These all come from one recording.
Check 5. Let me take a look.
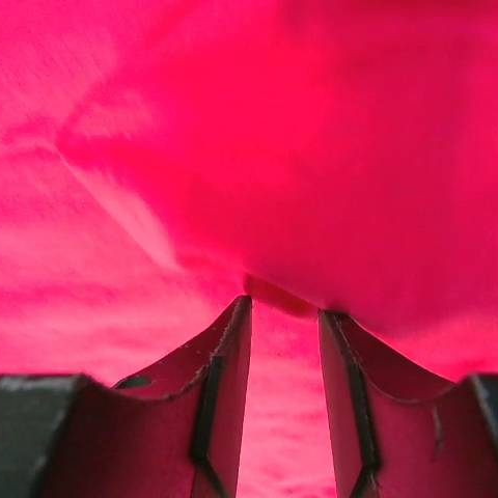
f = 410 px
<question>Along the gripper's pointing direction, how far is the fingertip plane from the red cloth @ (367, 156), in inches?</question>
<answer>1.0</answer>
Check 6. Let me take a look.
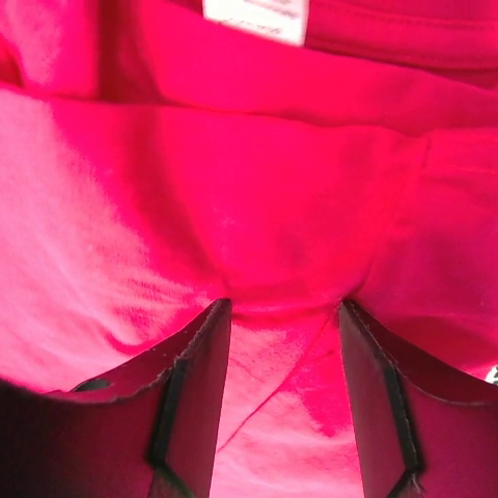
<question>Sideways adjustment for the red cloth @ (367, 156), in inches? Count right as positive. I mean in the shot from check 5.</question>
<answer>1.1</answer>
